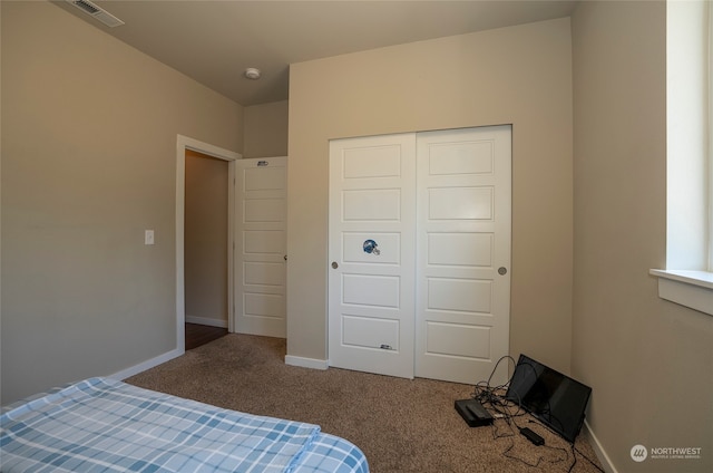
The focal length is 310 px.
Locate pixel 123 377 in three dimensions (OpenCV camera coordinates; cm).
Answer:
(-193, 117, 256)

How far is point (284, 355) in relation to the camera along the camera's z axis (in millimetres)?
3104

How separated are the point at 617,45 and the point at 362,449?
2519 mm

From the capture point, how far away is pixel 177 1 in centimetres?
212

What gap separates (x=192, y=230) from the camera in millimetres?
4172

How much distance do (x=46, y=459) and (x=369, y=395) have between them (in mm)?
1879

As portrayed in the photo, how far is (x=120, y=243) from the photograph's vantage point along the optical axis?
2.57 m

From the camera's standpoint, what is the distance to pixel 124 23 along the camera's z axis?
2336 mm

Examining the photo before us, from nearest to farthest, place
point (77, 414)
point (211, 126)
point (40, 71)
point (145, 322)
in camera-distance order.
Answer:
point (77, 414) → point (40, 71) → point (145, 322) → point (211, 126)

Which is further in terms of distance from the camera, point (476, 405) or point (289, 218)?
point (289, 218)

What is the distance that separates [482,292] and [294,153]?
2.05 m

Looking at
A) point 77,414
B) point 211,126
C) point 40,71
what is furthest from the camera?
point 211,126

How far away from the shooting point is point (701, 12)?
1182mm

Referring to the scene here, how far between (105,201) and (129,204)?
192 mm

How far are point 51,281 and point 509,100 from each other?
3.54 m

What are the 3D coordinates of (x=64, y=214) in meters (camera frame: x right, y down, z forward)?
(-2.08, -0.15, 2.19)

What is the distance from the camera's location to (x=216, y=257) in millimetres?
4023

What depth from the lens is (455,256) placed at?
2.52m

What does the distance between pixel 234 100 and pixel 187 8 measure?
1.60m

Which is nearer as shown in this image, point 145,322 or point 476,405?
point 476,405

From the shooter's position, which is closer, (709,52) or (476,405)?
(709,52)

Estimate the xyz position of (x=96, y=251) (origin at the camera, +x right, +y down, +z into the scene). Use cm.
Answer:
(-202, 12, 240)

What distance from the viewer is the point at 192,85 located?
3215mm
